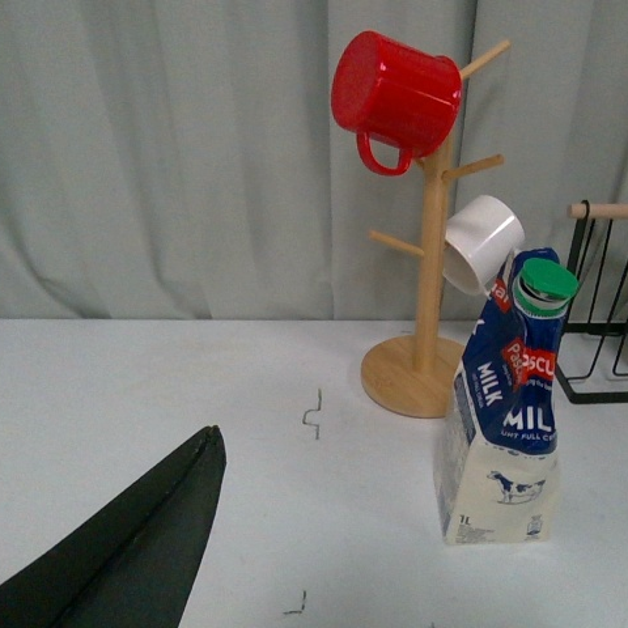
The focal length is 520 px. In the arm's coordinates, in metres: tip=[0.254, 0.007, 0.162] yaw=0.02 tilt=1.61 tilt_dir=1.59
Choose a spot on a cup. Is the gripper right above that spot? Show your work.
Cup: at (397, 94)
Spot straight below the gripper: below the picture
Offset right in the picture ≈ 0.002 m
Offset up in the picture ≈ 0.294 m
Picture right, in the arm's axes = (cos(yaw), sin(yaw)) = (cos(0.02), sin(0.02)) = (1.000, 0.020)
Picture up, in the arm's axes = (-sin(yaw), cos(yaw)) = (-0.020, 1.000)
Move = offset right × picture right + offset up × picture up = 0.002 × (1.000, 0.020) + 0.294 × (-0.020, 1.000) = (-0.004, 0.294) m
Goal = tip + move = (0.254, 0.007) + (-0.004, 0.294) = (0.250, 0.301) m
Length of the move = √((-0.004)² + 0.294²) = 0.294 m
Lined up (within 0.02 m)? 0.294 ≥ 0.02, so no
